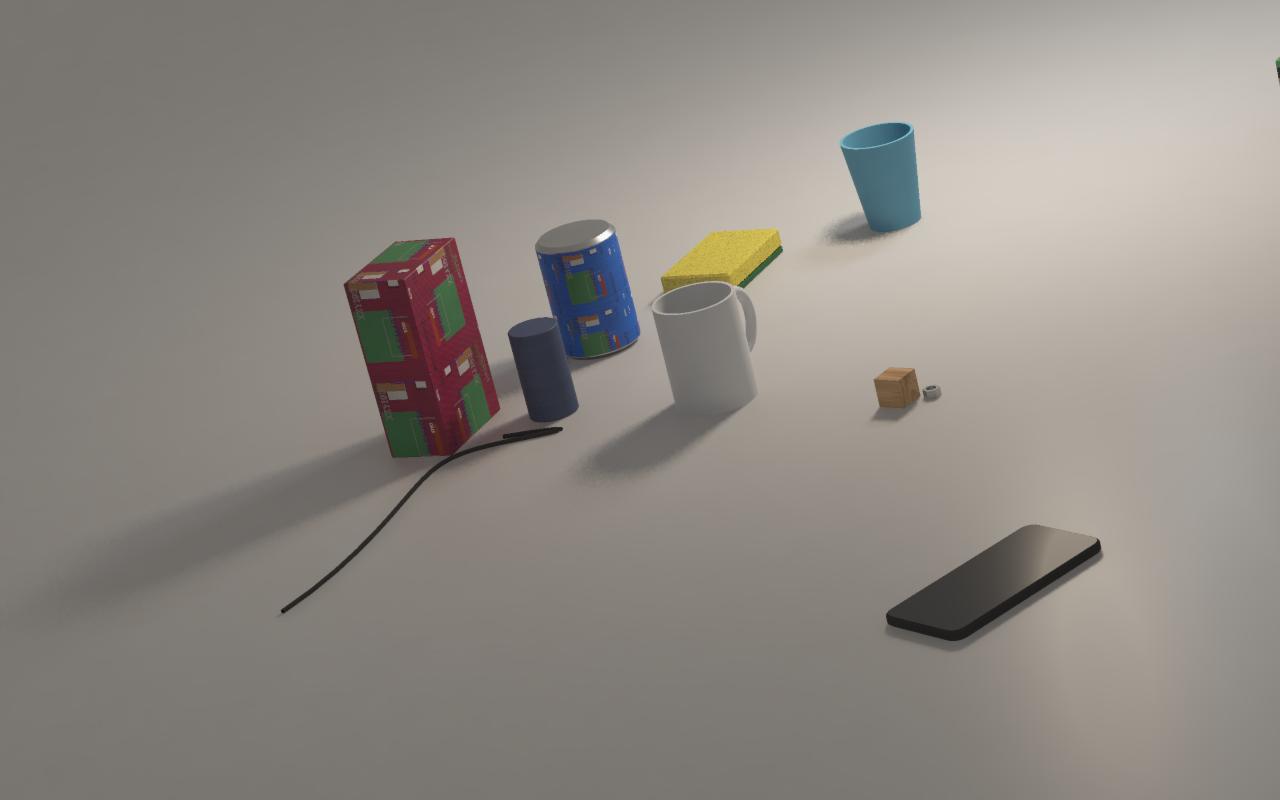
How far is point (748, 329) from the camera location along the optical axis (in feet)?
10.04

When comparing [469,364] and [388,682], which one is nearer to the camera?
[388,682]

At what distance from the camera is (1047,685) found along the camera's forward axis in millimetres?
2396

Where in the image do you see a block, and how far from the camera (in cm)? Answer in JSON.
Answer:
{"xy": [897, 387], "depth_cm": 290.9}

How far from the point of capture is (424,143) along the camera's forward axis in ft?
13.03

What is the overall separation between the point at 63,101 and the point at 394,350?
1631 mm

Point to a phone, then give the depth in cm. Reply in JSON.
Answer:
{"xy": [993, 582], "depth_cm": 254.7}

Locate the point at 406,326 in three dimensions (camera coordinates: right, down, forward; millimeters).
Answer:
(-198, -62, 3016)

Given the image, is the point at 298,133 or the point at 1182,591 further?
the point at 298,133

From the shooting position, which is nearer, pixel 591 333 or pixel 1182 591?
pixel 1182 591

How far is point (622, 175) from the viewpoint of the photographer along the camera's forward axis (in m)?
3.69

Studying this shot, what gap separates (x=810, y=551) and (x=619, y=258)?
0.57 metres

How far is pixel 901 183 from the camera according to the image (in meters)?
3.31

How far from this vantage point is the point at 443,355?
10.000 ft

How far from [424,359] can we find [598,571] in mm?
353

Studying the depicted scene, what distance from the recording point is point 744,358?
3000 mm

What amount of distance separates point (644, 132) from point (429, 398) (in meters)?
0.84

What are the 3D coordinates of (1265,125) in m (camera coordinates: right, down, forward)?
(0.592, -0.260, 3.359)

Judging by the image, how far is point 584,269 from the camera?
124.36 inches
